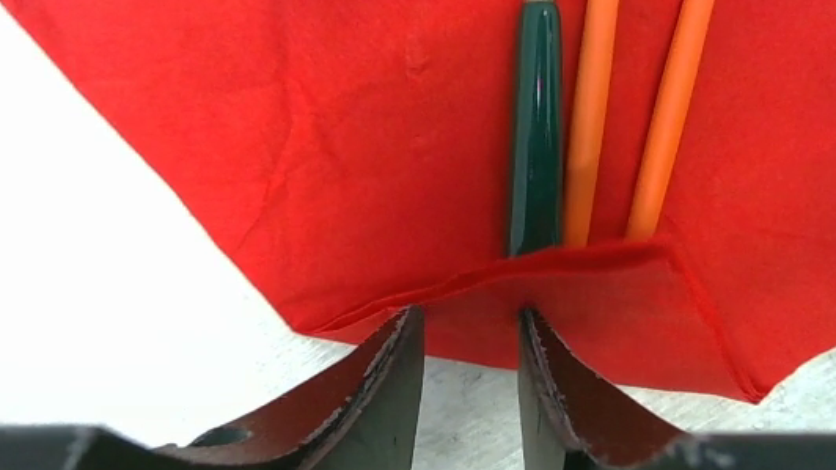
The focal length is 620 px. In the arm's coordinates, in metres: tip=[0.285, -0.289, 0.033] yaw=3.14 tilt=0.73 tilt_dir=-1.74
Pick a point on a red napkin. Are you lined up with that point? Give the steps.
Red napkin: at (293, 33)
Where the gripper would land if lowered straight down: (471, 317)
Offset right in the image ≈ -0.041 m
Offset up in the image ≈ 0.067 m
Image right, in the arm's axes = (cos(yaw), sin(yaw)) = (cos(3.14), sin(3.14)) = (-1.000, 0.002)
Image up, in the arm's axes = (-sin(yaw), cos(yaw)) = (-0.002, -1.000)
Move = offset right · image right + offset up · image up = -0.041 · (-1.000, 0.002) + 0.067 · (-0.002, -1.000) = (0.041, -0.067) m
Target = tip + move = (0.285, -0.289) + (0.041, -0.067) = (0.326, -0.356) m
Length of the move = √(0.041² + (-0.067)²) = 0.079 m
Lined up (within 0.02 m)? 0.079 ≥ 0.02, so no
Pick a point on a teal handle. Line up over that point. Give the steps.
Teal handle: at (536, 154)
Where the gripper would land if lowered straight down: (471, 317)
Offset right in the image ≈ 0.017 m
Offset up in the image ≈ 0.039 m
Image right, in the arm's axes = (cos(yaw), sin(yaw)) = (cos(3.14), sin(3.14)) = (-1.000, 0.002)
Image up, in the arm's axes = (-sin(yaw), cos(yaw)) = (-0.002, -1.000)
Move = offset right · image right + offset up · image up = 0.017 · (-1.000, 0.002) + 0.039 · (-0.002, -1.000) = (-0.017, -0.039) m
Target = tip + move = (0.285, -0.289) + (-0.017, -0.039) = (0.268, -0.328) m
Length of the move = √((-0.017)² + (-0.039)²) = 0.043 m
Lined up before the move (within 0.02 m)? 0.043 ≥ 0.02, so no
